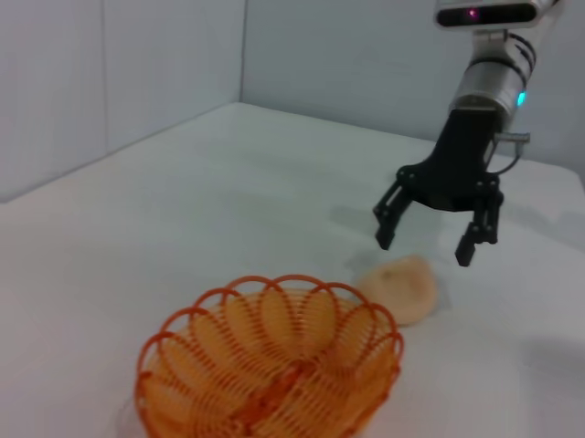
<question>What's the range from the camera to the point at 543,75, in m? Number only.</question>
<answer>0.856</answer>
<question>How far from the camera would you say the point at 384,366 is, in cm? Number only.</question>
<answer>37.4</answer>
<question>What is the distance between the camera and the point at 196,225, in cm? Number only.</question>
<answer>55.8</answer>
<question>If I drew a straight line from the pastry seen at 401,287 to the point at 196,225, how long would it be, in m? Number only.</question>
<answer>0.220</answer>
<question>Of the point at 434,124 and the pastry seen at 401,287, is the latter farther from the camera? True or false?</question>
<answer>False</answer>
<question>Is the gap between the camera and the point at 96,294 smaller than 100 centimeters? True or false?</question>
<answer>True</answer>
